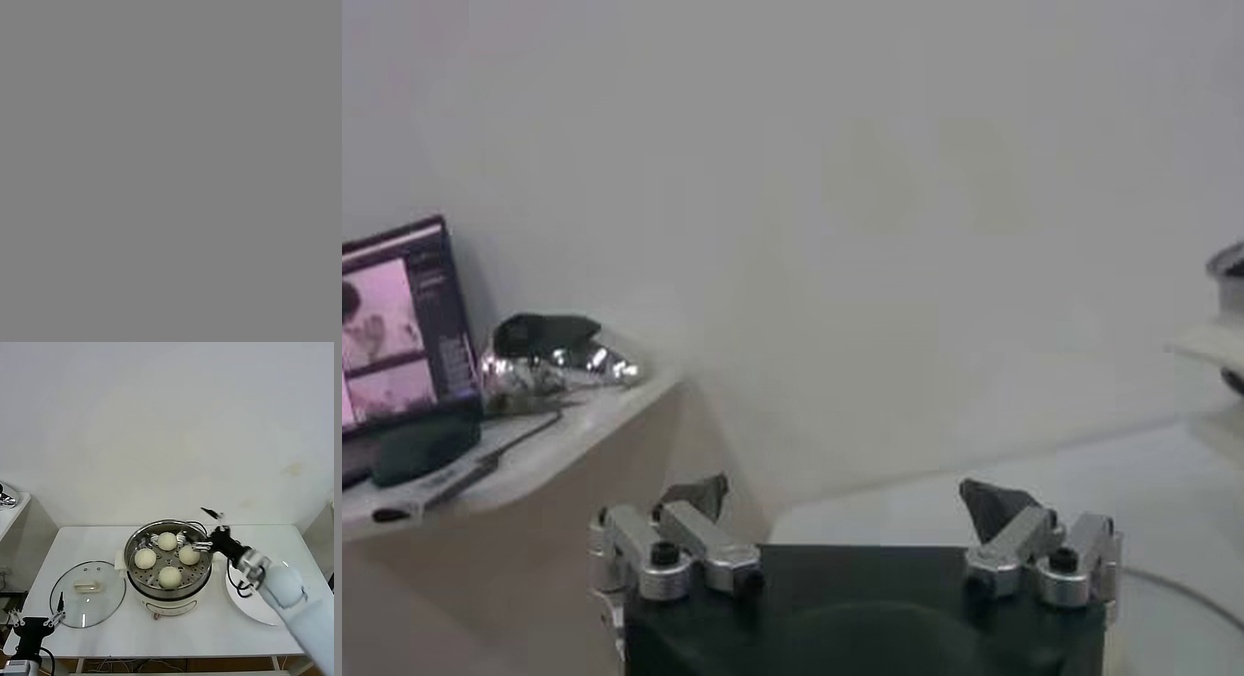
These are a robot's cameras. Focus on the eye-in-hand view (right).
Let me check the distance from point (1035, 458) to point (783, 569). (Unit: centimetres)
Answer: About 58.7 centimetres.
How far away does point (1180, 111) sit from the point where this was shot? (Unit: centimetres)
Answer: About 59.6 centimetres.
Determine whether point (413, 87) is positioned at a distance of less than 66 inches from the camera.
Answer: Yes.
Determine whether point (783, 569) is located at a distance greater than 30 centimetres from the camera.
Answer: No.
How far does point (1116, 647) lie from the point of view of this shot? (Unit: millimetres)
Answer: About 386 millimetres.
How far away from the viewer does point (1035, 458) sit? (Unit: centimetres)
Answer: About 67.5 centimetres.
